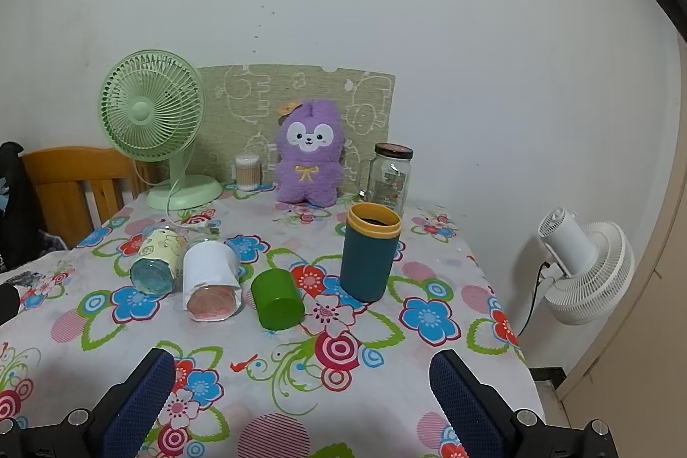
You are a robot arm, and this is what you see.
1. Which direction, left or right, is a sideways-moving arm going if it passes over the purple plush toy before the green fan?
left
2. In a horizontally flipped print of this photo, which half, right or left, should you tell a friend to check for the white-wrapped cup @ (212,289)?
right
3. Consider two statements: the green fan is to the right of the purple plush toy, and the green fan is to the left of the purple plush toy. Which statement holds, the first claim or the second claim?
the second claim
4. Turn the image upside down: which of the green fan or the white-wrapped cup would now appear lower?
the green fan
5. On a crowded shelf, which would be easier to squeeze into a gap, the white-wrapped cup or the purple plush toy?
the white-wrapped cup
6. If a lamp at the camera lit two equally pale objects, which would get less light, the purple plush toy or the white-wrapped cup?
the purple plush toy
